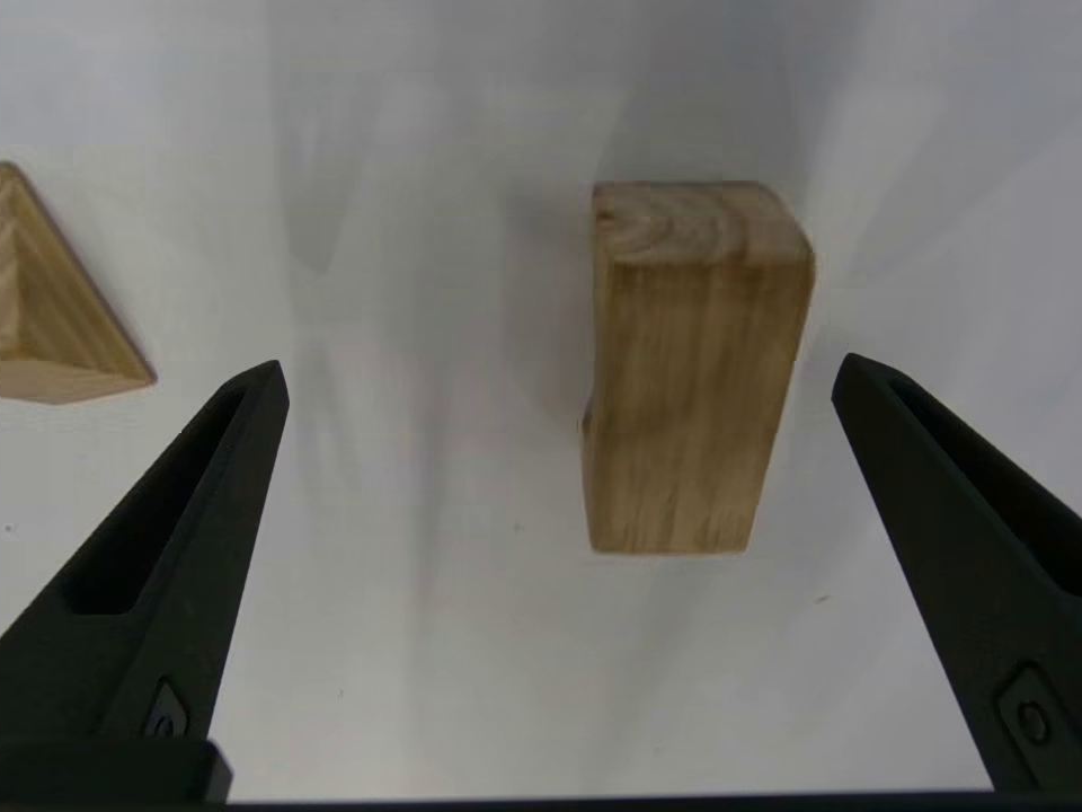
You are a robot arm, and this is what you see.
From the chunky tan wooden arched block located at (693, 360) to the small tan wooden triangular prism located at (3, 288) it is 114mm.
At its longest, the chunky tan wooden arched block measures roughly 66mm.
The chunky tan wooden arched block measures 30mm across.
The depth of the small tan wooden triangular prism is 121mm.
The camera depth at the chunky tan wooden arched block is 108mm.
